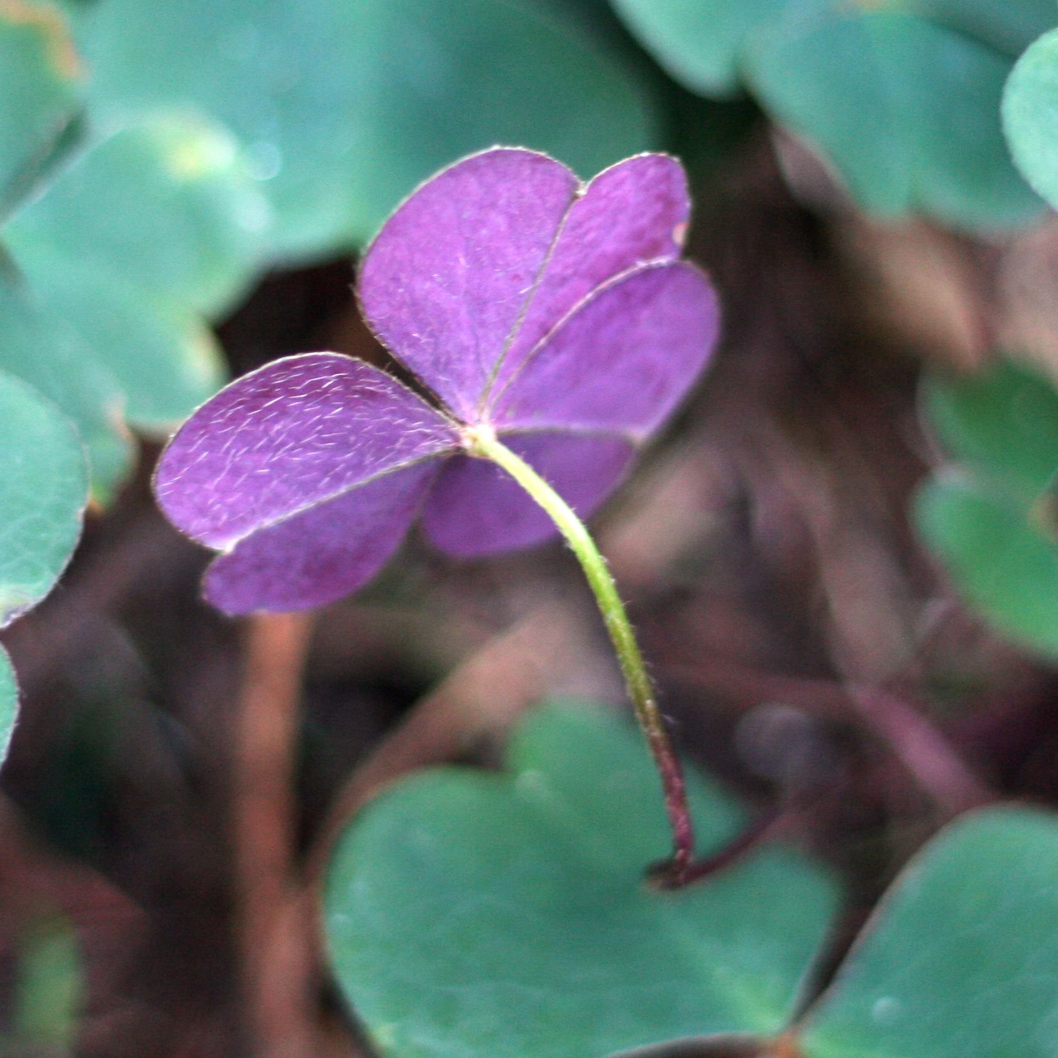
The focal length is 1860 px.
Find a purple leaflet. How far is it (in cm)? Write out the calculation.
Location: (492, 356)
Edge pixels: (208, 578), (688, 212)
Apparent size = √((688 − 208)² + (578 − 212)²) = 604 px
True size ≈ 2.1 cm
Distance = focal length × true size / apparent size = 1860 × 2.1 / 604 = 6.5 cm
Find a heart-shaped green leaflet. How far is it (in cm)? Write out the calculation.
Location: (352, 79)
Edge pixels: (83, 48), (647, 121)
Apparent size = √((647 − 83)² + (121 − 48)²) = 569 px
True size ≈ 2.9 cm
Distance = focal length × true size / apparent size = 1860 × 2.9 / 569 = 9.5 cm
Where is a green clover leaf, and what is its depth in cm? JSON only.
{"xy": [32, 208], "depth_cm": 8.2}
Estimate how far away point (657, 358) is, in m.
0.070
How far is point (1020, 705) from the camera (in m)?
0.102
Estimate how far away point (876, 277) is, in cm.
11.4
